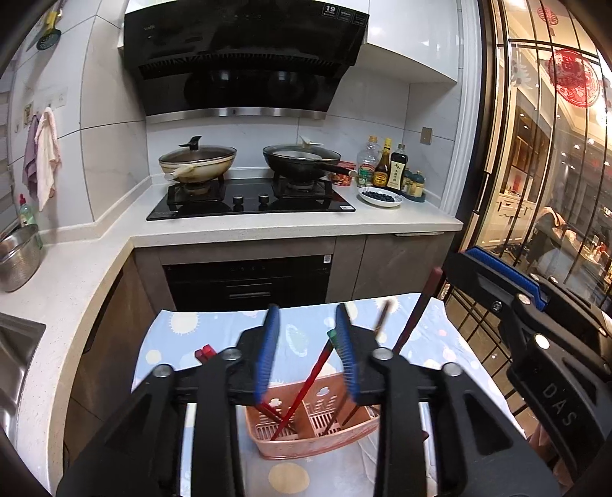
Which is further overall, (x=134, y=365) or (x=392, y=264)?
(x=392, y=264)

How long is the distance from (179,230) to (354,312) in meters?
0.536

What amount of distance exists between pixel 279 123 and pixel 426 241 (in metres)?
0.897

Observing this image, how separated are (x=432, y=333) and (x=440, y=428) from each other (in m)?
0.495

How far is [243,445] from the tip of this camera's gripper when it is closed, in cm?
28.3

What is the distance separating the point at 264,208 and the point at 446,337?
687 mm

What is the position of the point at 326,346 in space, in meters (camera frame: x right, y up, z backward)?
(0.018, -0.093, -0.208)

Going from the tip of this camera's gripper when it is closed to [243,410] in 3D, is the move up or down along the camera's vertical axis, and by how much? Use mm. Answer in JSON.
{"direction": "down", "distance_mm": 213}

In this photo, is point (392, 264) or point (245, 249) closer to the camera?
point (245, 249)

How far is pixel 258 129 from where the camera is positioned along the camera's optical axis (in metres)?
1.046

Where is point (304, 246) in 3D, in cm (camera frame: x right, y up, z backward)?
(-0.7, 0.6, -77.6)

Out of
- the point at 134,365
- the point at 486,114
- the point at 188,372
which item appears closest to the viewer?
the point at 188,372

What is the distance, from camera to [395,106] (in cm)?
114.4

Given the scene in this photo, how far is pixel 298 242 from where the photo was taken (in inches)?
29.90

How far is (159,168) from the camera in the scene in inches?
39.42

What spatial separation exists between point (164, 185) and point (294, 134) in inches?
28.05

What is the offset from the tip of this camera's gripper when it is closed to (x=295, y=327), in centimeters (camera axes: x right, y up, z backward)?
(-2.2, -12.1, -31.4)

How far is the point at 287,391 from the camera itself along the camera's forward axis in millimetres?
216

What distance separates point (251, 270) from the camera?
775 millimetres

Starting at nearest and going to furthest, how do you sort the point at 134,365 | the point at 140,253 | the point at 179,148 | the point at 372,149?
1. the point at 134,365
2. the point at 140,253
3. the point at 179,148
4. the point at 372,149

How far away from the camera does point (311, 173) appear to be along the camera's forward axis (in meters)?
0.877

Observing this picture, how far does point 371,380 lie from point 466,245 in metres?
1.156

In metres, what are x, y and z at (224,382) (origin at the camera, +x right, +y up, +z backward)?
(-0.026, -0.043, -0.063)

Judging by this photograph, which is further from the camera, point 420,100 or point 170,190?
point 420,100

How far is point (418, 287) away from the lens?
109.5 cm

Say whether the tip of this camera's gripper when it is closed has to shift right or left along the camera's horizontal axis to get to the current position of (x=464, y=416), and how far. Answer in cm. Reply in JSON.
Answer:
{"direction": "right", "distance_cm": 4.5}

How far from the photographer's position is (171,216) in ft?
2.279
